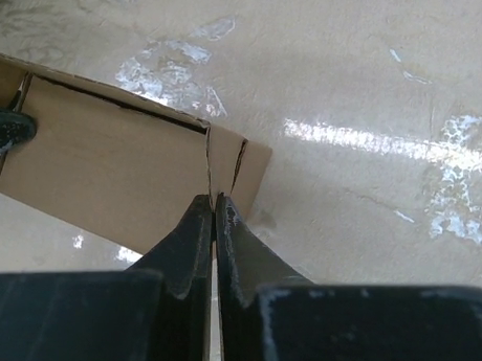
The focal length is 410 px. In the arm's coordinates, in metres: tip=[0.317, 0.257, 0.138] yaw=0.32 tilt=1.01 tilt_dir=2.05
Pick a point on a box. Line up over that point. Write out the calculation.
Box: at (115, 163)
Spot straight below the gripper: (261, 203)
Gap right in the image ≈ -0.047 m
Gap up in the image ≈ 0.017 m
Image right, in the arm's axes = (cos(yaw), sin(yaw)) = (cos(0.32), sin(0.32)) = (0.949, 0.315)
Image up, in the arm's axes = (-sin(yaw), cos(yaw)) = (-0.315, 0.949)
Move = gap right * image right + gap up * image up = -0.047 * (0.949, 0.315) + 0.017 * (-0.315, 0.949) = (-0.050, 0.001) m
Goal = tip + move = (0.317, 0.257) + (-0.050, 0.001) = (0.267, 0.258) m
Length of the move = sqrt((-0.050)^2 + 0.001^2) = 0.050 m
Lined up before the move (within 0.02 m)? 0.050 >= 0.02, so no
